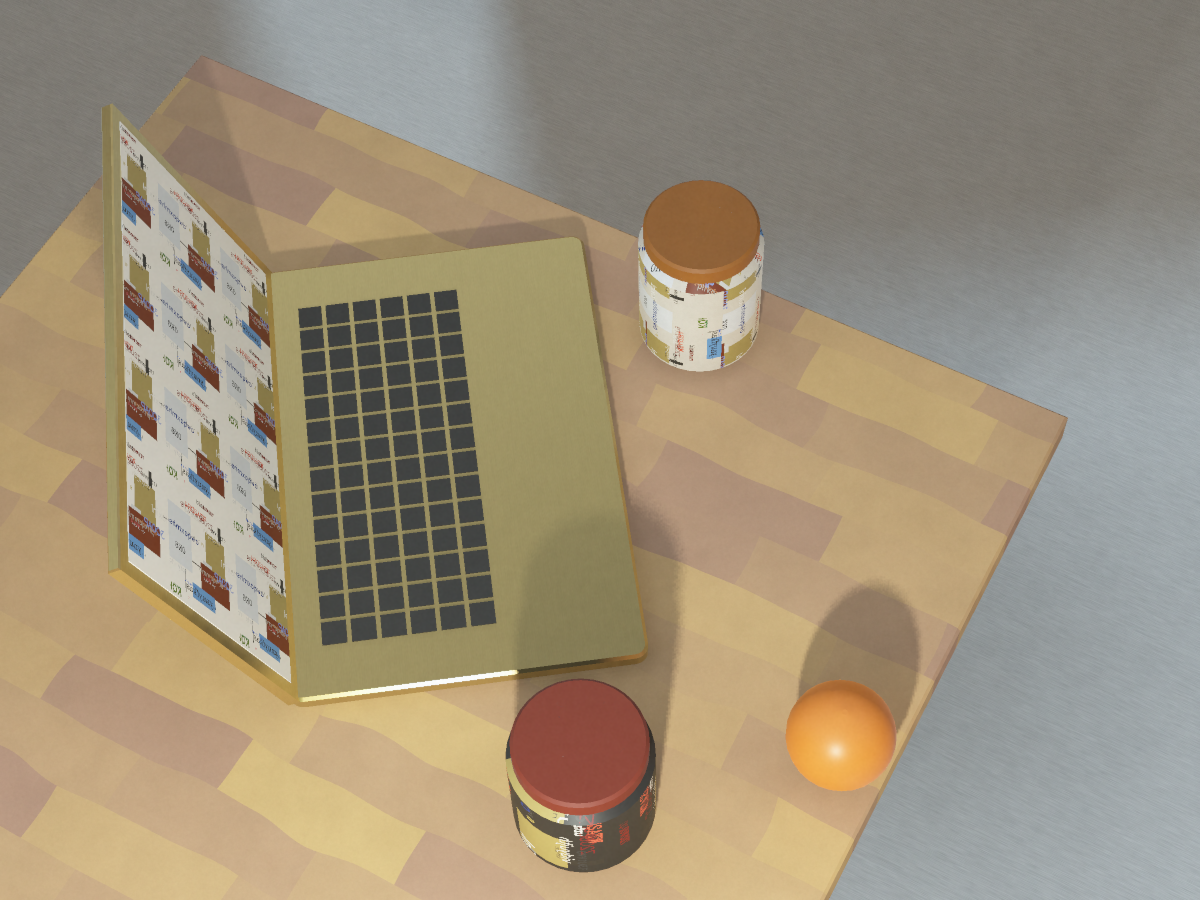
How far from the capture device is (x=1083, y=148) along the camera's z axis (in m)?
2.46

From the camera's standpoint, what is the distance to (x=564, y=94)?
2515 millimetres

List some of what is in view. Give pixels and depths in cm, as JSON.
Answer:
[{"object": "laptop", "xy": [359, 453], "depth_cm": 144.0}]

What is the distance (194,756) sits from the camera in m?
1.34

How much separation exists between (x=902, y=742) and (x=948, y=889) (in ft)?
2.35

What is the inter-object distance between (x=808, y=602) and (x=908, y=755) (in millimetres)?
730

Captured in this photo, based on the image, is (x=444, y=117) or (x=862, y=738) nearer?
(x=862, y=738)

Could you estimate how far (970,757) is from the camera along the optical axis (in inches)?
81.51

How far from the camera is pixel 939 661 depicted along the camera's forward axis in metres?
1.36

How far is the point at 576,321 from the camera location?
149.3 cm

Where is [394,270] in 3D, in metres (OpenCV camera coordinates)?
(-0.145, -0.126, 1.519)

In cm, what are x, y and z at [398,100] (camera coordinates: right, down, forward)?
(-23.5, -40.8, 251.7)

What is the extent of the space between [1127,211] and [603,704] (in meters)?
1.37

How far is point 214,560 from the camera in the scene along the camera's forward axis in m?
1.29

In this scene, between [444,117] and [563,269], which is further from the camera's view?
[444,117]

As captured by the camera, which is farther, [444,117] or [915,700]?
[444,117]

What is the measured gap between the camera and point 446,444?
4.734 ft

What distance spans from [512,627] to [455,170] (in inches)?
15.11
